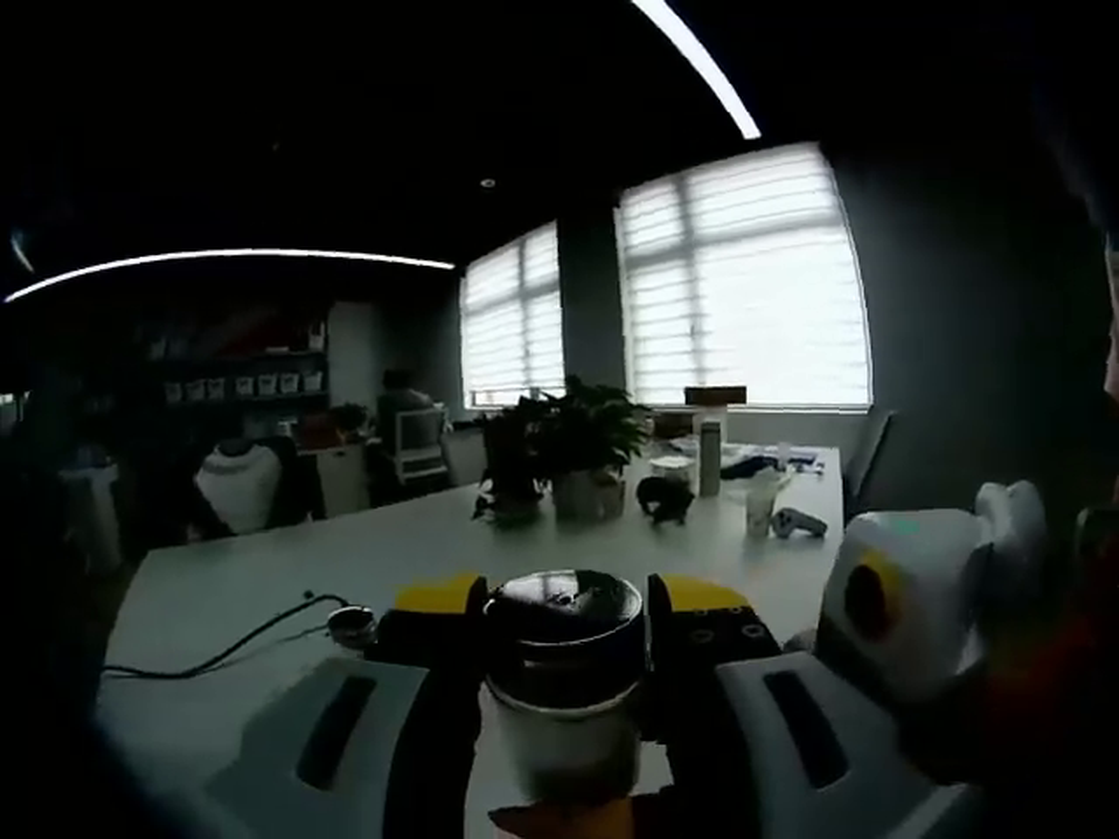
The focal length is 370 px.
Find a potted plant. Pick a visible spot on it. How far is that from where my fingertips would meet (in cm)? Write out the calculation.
Where the fingertips would meet: at (563, 557), depth ≈ 12.4 cm
Potted plant: at (588, 429), depth ≈ 91.9 cm
Forward = object depth - fingertip depth = 91.9 - 12.4 = 79.5 cm
Right of the fingertips ≈ 4.5 cm
Down from the fingertips ≈ -1.7 cm
Total distance = √(forward² + right² + down²) = √(79.5² + 4.5² + (-1.7)²) = 79.6 cm
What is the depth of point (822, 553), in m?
0.561
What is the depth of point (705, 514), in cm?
87.0
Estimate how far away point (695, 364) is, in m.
2.382
